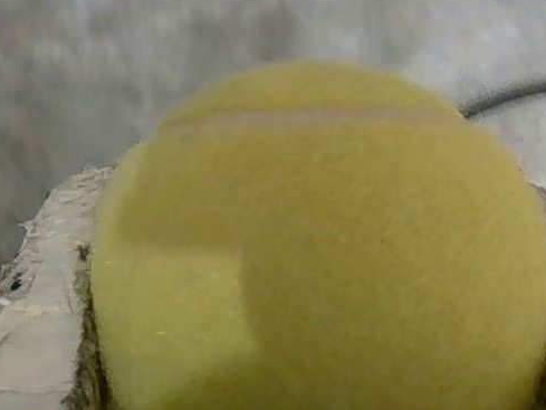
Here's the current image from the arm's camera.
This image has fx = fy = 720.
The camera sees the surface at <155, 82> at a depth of 17.8 in.
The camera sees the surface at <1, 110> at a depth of 18.0 in.
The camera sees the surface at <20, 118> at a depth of 18.2 in.
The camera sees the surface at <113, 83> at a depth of 17.8 in.
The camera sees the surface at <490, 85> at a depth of 18.2 in.
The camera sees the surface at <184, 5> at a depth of 16.8 in.
